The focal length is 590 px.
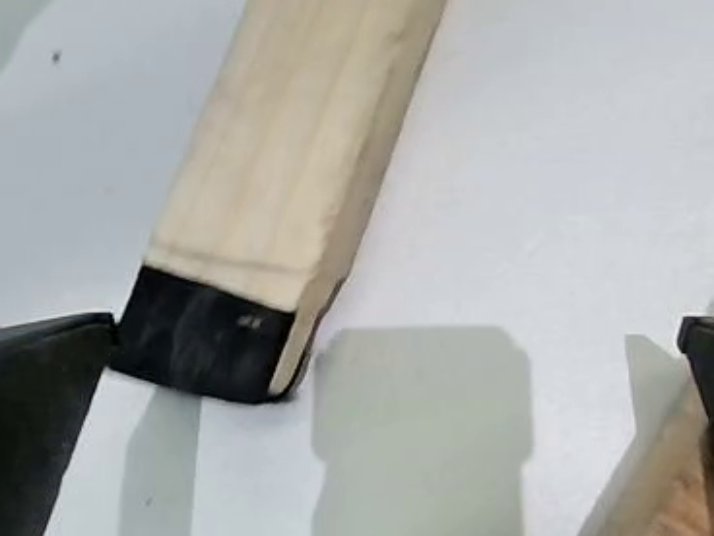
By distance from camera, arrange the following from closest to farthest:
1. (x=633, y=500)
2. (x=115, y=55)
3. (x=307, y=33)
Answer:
1. (x=633, y=500)
2. (x=307, y=33)
3. (x=115, y=55)

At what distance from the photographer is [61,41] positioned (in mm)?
157

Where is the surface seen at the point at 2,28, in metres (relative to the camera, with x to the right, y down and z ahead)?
(-0.091, -0.062, 0.162)

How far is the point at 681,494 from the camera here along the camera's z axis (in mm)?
83

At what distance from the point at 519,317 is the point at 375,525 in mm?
48

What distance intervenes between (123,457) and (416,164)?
0.283 ft

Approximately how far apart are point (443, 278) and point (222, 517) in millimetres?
64

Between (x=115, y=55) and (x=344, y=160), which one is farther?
(x=115, y=55)

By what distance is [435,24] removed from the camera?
0.407ft

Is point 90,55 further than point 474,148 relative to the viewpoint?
Yes

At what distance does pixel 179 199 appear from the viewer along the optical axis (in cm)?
11.6

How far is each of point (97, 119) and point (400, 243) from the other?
0.081m

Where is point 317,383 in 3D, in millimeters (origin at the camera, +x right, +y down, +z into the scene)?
(-8, 23, 118)

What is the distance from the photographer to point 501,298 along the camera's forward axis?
0.374ft

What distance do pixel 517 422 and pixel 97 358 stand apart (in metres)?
0.073

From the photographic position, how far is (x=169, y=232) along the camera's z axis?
0.376ft

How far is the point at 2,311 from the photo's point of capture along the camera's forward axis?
140 mm

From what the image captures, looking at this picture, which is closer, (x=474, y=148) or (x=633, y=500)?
(x=633, y=500)

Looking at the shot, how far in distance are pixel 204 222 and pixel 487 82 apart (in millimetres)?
66

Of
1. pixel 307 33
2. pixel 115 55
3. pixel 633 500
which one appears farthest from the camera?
pixel 115 55

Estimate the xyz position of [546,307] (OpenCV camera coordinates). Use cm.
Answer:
(3.7, 0.8, 11.2)

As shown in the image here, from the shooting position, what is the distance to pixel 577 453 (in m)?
0.104

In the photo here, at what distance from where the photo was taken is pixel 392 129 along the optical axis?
0.381 feet
